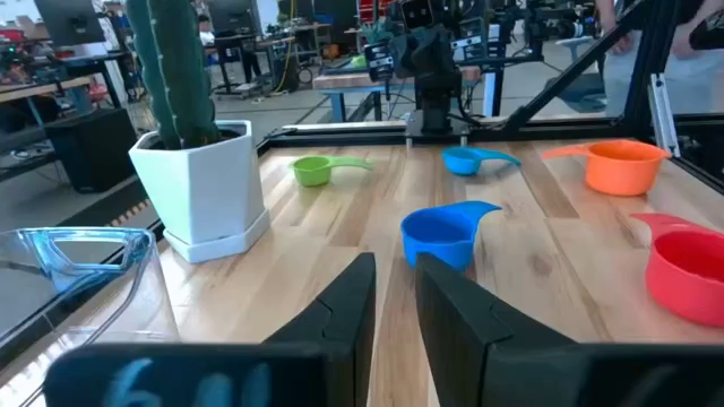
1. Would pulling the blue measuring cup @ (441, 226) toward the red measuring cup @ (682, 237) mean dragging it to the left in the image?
no
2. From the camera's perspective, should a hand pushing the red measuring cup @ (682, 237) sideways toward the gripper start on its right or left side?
right
